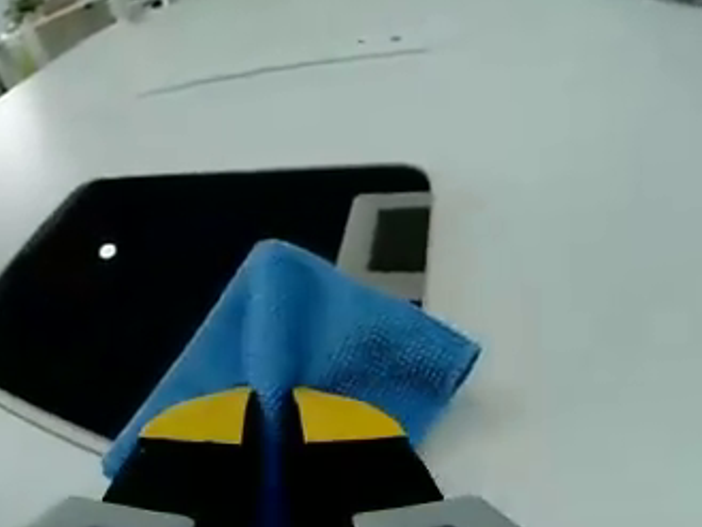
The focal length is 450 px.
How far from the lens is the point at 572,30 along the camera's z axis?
0.335m

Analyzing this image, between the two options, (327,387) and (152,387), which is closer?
(327,387)

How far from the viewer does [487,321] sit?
0.510 ft

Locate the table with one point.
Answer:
(649, 180)

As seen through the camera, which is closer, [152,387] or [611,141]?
[152,387]

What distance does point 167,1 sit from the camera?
1.707 meters

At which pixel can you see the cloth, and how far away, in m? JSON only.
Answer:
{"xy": [312, 340], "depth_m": 0.127}

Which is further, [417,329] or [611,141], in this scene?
[611,141]

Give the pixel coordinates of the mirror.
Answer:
[137,286]

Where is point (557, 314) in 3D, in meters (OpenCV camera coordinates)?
(0.076, 0.021, 0.151)

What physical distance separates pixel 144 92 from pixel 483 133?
340mm

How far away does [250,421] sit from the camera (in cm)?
9.9

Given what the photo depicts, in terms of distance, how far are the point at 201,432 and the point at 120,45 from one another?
0.764m

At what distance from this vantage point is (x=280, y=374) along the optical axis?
120 millimetres

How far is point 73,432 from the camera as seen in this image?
13.5cm

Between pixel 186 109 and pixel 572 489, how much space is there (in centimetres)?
36.2

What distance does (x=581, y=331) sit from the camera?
0.144m

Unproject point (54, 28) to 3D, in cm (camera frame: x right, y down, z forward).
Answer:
(-234.6, -187.4, 268.8)

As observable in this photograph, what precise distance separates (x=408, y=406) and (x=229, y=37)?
516 mm

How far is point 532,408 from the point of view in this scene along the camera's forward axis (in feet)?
0.423
